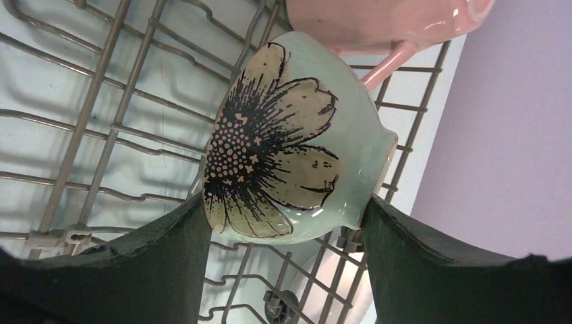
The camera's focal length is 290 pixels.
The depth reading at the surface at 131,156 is 168 mm.
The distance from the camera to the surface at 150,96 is 162 mm.
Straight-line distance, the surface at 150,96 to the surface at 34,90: 50 mm.
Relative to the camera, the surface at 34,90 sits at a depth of 132 mm.
